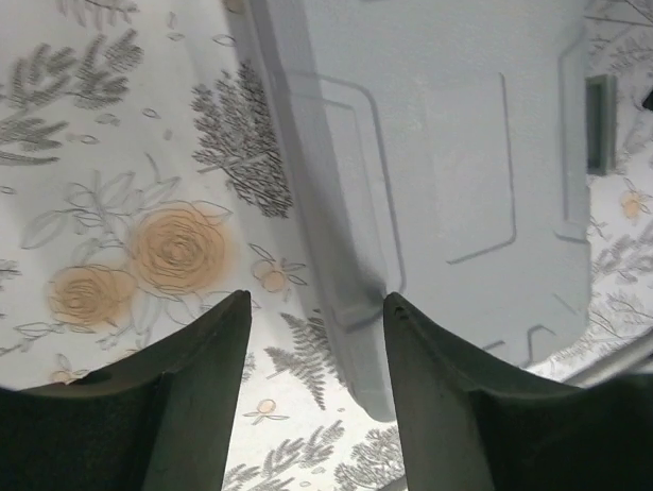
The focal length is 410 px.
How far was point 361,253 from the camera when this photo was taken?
144mm

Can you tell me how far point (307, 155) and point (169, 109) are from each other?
0.064 m

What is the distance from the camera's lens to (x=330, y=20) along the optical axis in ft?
0.397

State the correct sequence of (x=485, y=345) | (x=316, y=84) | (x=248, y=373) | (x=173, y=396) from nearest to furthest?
1. (x=173, y=396)
2. (x=316, y=84)
3. (x=485, y=345)
4. (x=248, y=373)

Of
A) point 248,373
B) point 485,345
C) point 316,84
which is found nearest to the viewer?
point 316,84

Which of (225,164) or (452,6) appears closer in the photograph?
(452,6)

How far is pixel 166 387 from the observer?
0.225 ft

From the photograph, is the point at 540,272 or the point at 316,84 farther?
the point at 540,272

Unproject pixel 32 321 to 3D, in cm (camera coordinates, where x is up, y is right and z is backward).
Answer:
(-3.1, -11.8, -16.4)

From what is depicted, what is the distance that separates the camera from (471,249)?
156mm

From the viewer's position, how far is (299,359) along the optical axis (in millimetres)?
203

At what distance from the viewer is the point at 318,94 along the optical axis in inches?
4.99

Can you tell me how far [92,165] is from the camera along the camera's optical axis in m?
0.155

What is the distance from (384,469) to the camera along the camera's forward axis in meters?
0.239

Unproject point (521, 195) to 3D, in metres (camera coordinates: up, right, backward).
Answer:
(0.019, 0.074, -0.155)

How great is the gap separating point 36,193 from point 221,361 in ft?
0.350

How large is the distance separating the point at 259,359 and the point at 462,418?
0.145 meters

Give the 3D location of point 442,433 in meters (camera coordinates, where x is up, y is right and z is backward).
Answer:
(-0.035, 0.022, -0.077)

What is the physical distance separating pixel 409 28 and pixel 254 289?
4.75 inches

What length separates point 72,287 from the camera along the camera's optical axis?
165 millimetres

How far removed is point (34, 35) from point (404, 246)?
5.78 inches

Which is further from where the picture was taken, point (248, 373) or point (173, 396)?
point (248, 373)

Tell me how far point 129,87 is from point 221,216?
0.059 meters
